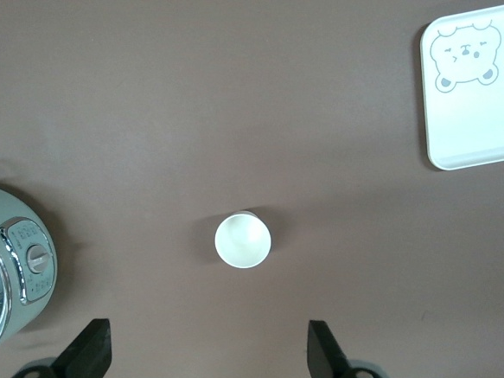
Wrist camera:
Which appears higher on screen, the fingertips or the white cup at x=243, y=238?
the white cup at x=243, y=238

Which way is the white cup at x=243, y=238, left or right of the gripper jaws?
right

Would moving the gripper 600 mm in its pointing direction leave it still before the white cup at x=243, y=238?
no

